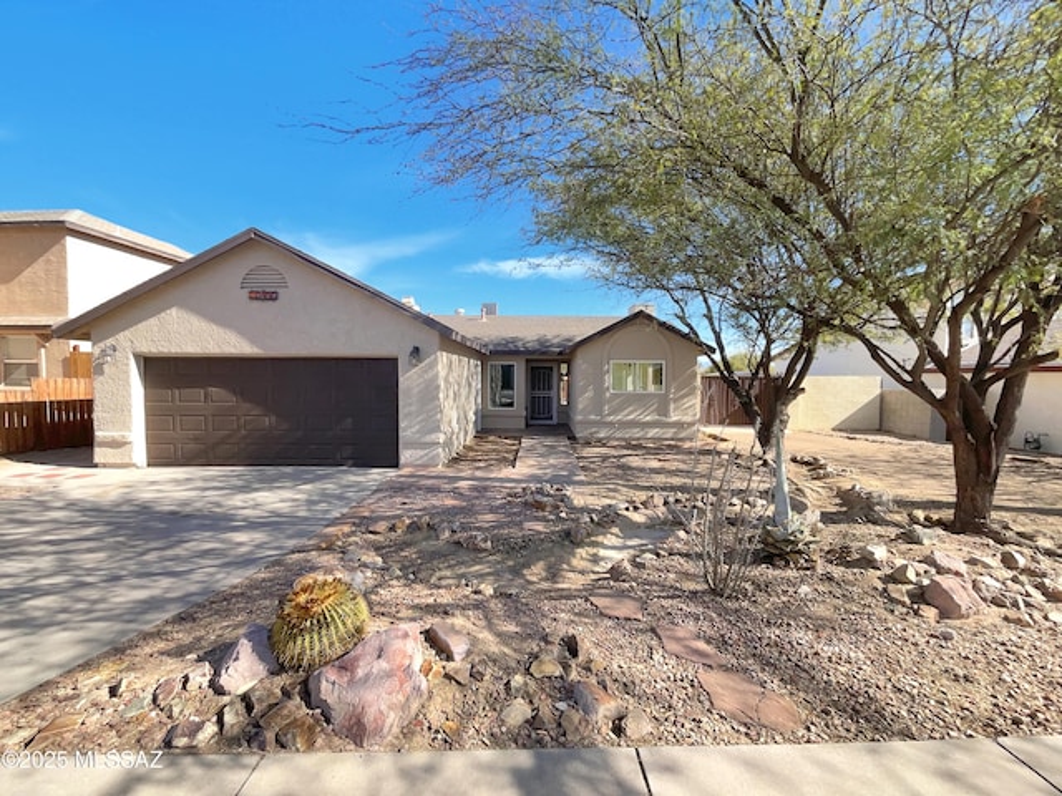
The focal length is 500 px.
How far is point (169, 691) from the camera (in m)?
2.71
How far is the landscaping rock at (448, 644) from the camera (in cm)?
308.6
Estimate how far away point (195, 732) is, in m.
2.45
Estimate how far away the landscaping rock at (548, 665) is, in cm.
293.0
